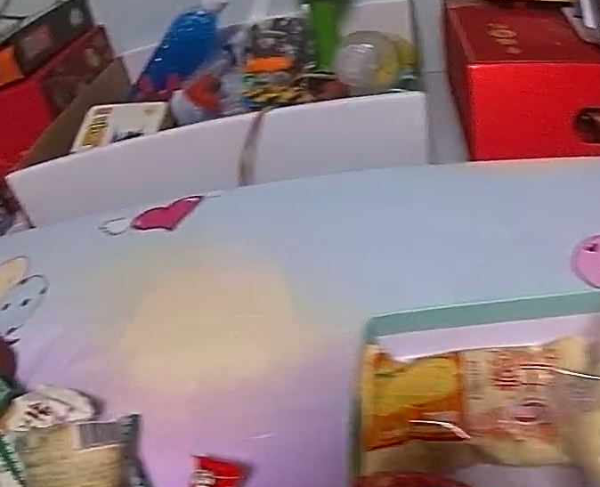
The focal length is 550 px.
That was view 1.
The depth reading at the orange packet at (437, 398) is 8.0 inches.
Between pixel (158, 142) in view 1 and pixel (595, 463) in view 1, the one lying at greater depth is pixel (158, 142) in view 1.
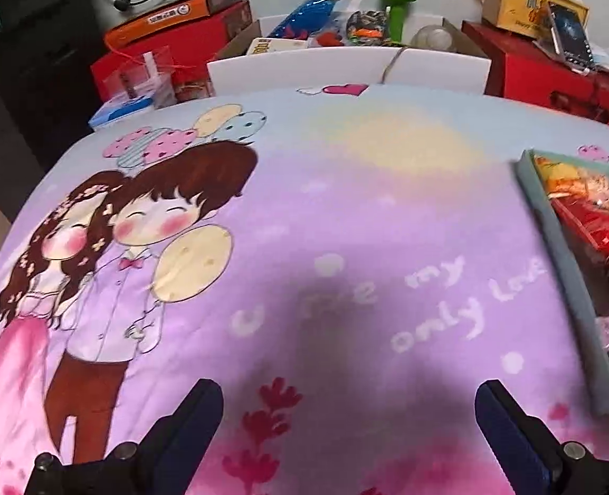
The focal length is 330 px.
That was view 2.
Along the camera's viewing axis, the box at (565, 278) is 6.8 inches out.
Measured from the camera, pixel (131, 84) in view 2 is 17.6 inches away.
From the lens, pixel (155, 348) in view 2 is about 7.4 inches away.
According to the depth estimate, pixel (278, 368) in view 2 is 6.8 inches from the camera.
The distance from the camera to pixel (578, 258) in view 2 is 6.4 inches.
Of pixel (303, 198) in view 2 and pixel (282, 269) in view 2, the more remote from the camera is pixel (303, 198) in view 2.
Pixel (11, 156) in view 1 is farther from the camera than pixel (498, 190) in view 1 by 9.8 inches.
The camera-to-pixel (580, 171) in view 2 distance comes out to 7.9 inches.
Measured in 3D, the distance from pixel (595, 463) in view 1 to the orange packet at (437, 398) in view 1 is 2.6 inches.
